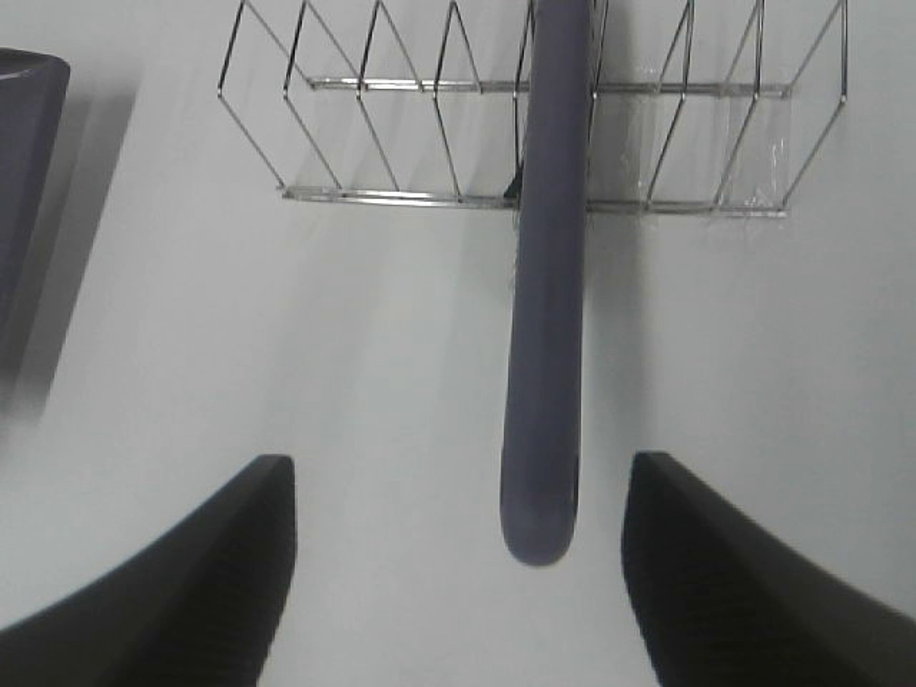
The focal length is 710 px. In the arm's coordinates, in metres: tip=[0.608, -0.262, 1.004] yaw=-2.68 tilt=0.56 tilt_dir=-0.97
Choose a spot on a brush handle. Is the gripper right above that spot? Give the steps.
Brush handle: pixel (538, 487)
Going straight down, the gripper lands at: (486, 471)
Gap right in the picture ≈ 0.021 m
Gap up in the picture ≈ -0.004 m
Picture right, in the arm's axes = (cos(yaw), sin(yaw)) = (cos(-2.68), sin(-2.68)) = (-0.895, -0.445)
Picture up, in the arm's axes = (-sin(yaw), cos(yaw)) = (0.445, -0.895)
Move = gap right * picture right + gap up * picture up = 0.021 * (-0.895, -0.445) + (-0.004) * (0.445, -0.895) = (-0.021, -0.006) m
New position = tip + move = (0.608, -0.262) + (-0.021, -0.006) = (0.587, -0.268) m
Length of the move = sqrt((-0.021)^2 + (-0.006)^2) = 0.022 m
Lined up (within 0.02 m)? 0.022 >= 0.02, so no
